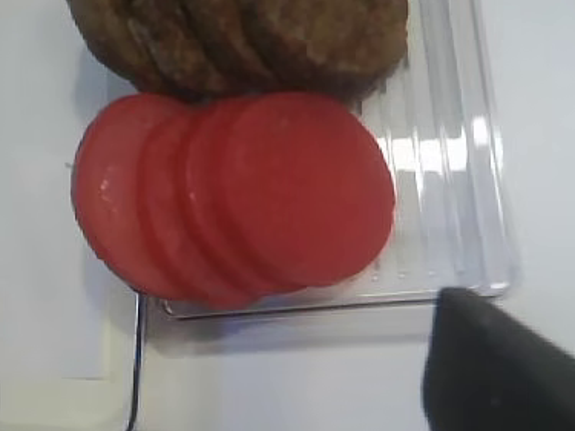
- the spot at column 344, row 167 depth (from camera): 301 mm
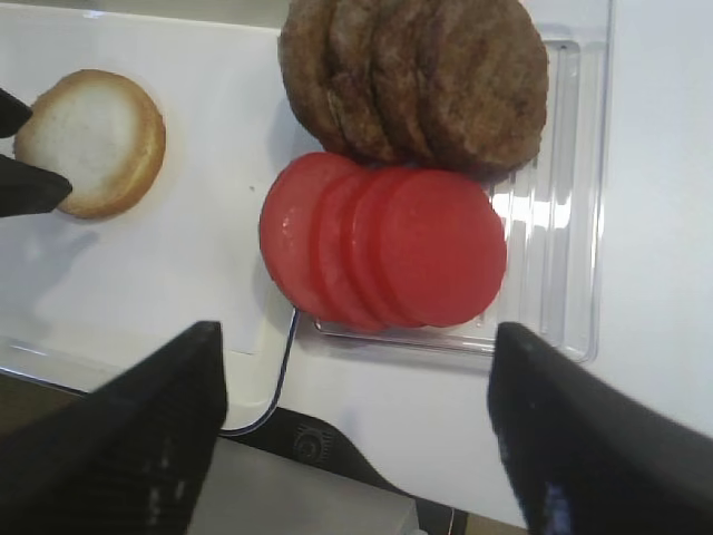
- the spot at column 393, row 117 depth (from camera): 256 mm
